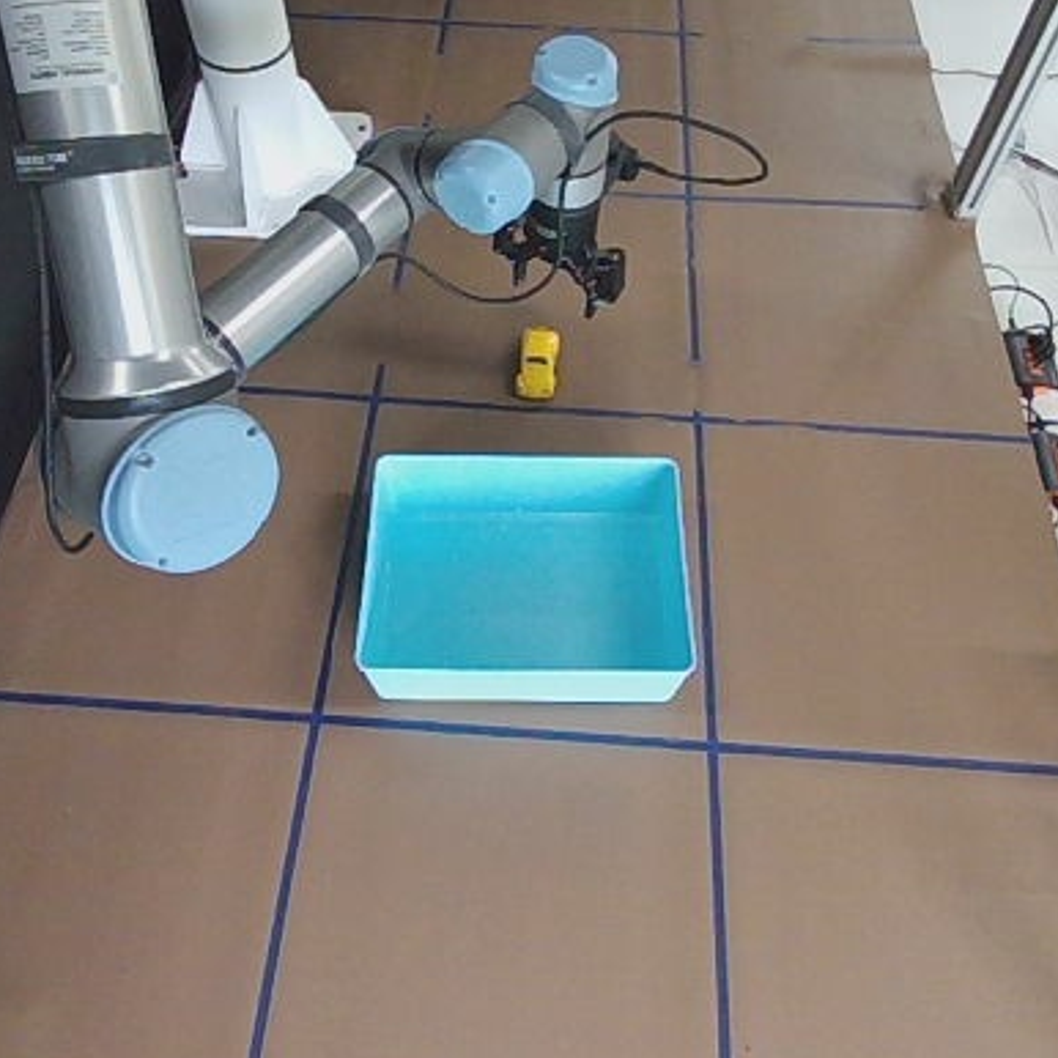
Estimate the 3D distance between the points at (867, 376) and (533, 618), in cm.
54.1
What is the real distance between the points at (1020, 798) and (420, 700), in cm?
59.3
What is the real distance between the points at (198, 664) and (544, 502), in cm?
41.0
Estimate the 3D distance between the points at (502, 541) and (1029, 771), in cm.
57.6
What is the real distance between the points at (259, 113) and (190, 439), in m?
0.821
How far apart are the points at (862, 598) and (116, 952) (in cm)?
81.1
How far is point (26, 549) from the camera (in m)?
1.129
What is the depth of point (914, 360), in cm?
129.3
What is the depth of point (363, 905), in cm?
92.6
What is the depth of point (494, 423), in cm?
123.2
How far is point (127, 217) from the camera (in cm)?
62.5
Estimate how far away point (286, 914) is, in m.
0.920
